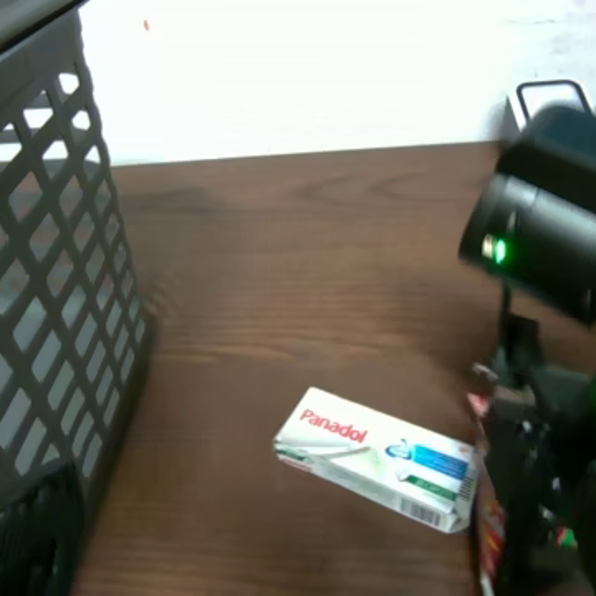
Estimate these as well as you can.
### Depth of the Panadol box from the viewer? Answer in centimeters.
34.9 cm.

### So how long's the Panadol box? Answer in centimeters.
12.6 cm.

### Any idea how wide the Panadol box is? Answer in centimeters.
5.3 cm.

